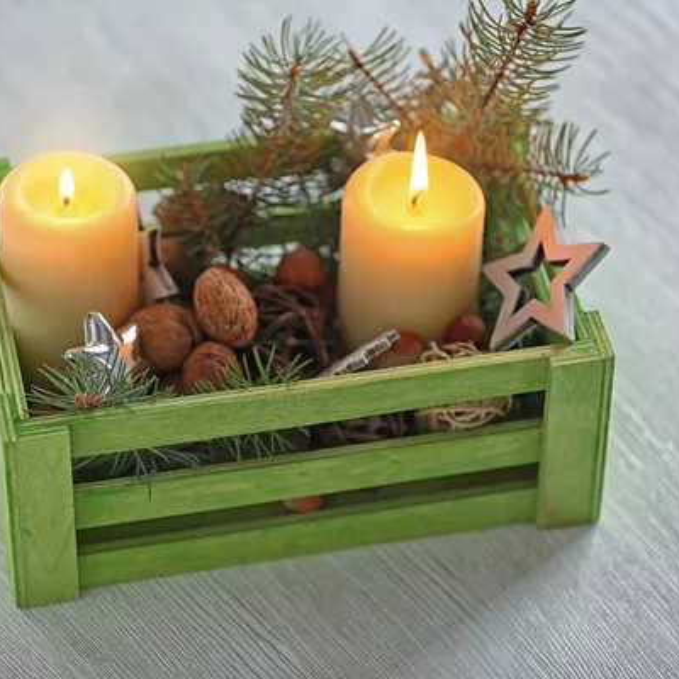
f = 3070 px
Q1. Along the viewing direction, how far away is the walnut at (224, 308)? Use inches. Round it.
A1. about 54 inches

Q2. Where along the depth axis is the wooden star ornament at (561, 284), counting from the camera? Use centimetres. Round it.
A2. about 137 centimetres

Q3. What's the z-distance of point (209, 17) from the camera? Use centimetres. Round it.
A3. about 171 centimetres

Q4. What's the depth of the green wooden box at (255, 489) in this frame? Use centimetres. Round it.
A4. about 138 centimetres

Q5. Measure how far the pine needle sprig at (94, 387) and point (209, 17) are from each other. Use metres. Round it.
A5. about 0.44 metres

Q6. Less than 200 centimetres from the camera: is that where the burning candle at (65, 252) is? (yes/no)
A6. yes

